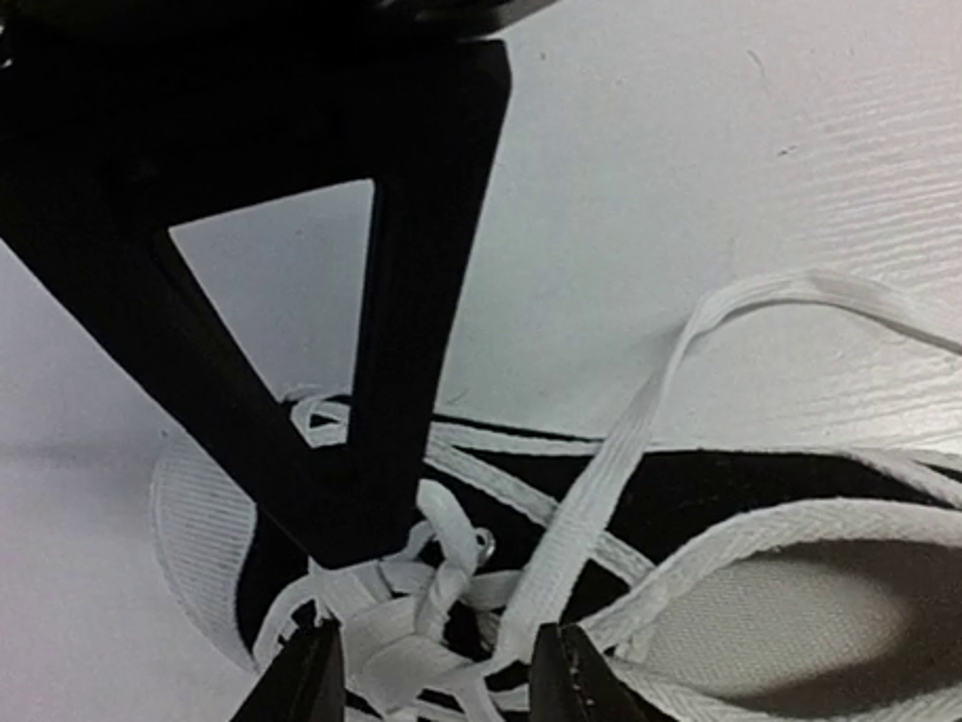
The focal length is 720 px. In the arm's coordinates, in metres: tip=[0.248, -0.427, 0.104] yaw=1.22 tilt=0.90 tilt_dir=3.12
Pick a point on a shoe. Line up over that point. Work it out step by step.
Shoe: at (828, 617)
Spot straight below the gripper: (508, 634)
Gap right in the picture ~ 0.059 m
Gap up in the picture ~ -0.005 m (measured parallel to the ground, though from here the point appears above the landing spot)
Picture right, in the arm's axes = (cos(yaw), sin(yaw)) = (cos(1.22), sin(1.22)) = (0.344, 0.939)
Picture up, in the arm's axes = (-sin(yaw), cos(yaw)) = (-0.939, 0.344)
Move = gap right * picture right + gap up * picture up = 0.059 * (0.344, 0.939) + (-0.005) * (-0.939, 0.344) = (0.025, 0.054) m
Goal = tip + move = (0.248, -0.427) + (0.025, 0.054) = (0.273, -0.373) m
Length of the move = sqrt(0.025**2 + 0.054**2) = 0.060 m
Lined up to begin with (within 0.02 m)? 0.060 >= 0.02, so no
